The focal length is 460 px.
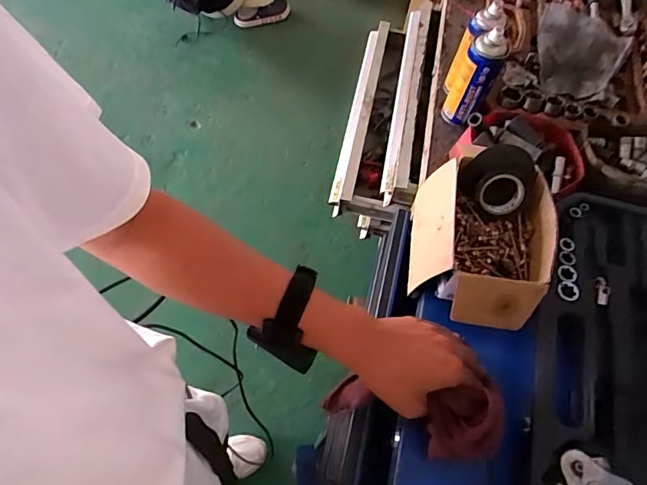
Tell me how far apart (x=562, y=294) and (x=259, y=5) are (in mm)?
2210

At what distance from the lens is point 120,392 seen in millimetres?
326

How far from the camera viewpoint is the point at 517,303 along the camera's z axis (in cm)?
49.0

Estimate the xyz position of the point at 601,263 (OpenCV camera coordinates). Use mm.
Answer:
(336, 26, 553)

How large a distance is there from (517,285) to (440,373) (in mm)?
146

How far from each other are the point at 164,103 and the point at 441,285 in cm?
184.6

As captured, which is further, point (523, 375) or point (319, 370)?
point (319, 370)

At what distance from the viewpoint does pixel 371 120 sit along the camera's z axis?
3.746 ft

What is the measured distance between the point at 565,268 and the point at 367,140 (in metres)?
0.656

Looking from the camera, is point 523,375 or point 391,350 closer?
point 391,350

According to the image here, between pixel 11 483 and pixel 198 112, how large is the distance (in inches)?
76.03

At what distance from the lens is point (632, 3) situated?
105.5 centimetres

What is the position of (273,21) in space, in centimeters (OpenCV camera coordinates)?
(-25.0, -110.5, 229.1)

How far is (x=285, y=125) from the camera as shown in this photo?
2057 mm

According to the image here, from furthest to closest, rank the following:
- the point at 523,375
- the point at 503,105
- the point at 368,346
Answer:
the point at 503,105
the point at 523,375
the point at 368,346

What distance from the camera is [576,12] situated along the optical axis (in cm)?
103.9

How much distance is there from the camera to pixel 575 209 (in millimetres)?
577

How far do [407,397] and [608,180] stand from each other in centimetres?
60.4

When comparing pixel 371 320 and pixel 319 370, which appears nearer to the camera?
pixel 371 320

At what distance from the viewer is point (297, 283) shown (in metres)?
0.412

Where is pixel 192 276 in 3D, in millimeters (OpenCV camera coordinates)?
(-113, 29, 394)

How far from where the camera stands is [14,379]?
240mm

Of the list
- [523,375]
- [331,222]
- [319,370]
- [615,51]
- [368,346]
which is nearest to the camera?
[368,346]
